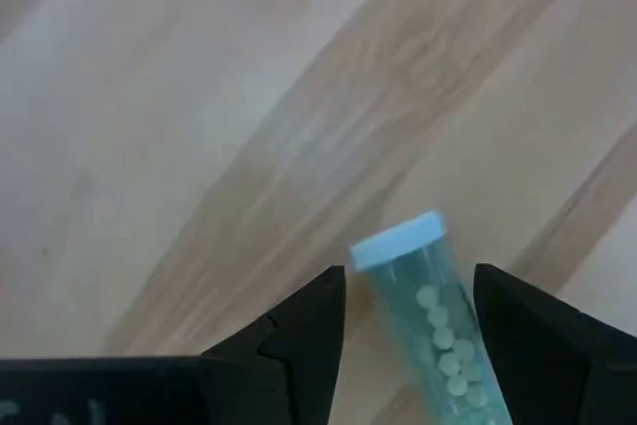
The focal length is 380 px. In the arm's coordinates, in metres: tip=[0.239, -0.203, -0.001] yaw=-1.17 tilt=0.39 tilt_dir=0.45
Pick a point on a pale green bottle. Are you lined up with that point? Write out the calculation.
Pale green bottle: at (435, 319)
Spot straight below the gripper: (407, 279)
Offset right in the image: about 0.008 m
Offset up in the image: about -0.012 m
Image right, in the arm's axes = (cos(yaw), sin(yaw)) = (cos(-1.17), sin(-1.17)) = (0.390, -0.921)
Image up, in the arm's axes = (-sin(yaw), cos(yaw)) = (0.921, 0.390)
Move = offset right * image right + offset up * image up = 0.008 * (0.390, -0.921) + (-0.012) * (0.921, 0.390) = (-0.008, -0.012) m
Target = tip + move = (0.239, -0.203) + (-0.008, -0.012) = (0.231, -0.215) m
Distance to move = sqrt((-0.008)^2 + (-0.012)^2) = 0.014 m
Lined up (within 0.02 m)? 0.014 < 0.02, so yes
